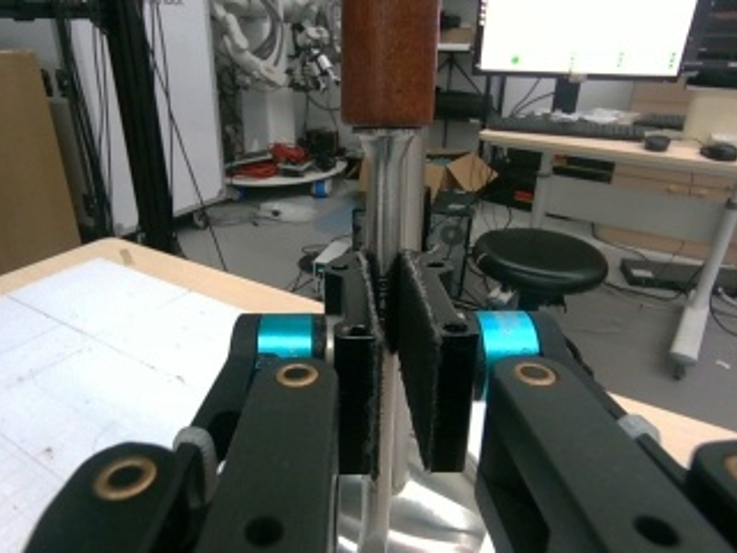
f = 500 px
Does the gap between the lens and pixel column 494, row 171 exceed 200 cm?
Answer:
yes
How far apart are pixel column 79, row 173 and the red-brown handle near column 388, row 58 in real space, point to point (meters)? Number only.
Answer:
2.351
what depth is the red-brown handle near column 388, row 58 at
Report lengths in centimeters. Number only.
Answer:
9.6
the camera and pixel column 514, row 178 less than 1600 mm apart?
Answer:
no
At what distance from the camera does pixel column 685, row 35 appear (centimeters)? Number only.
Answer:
147.0
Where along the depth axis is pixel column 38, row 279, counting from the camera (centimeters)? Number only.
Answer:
66.7
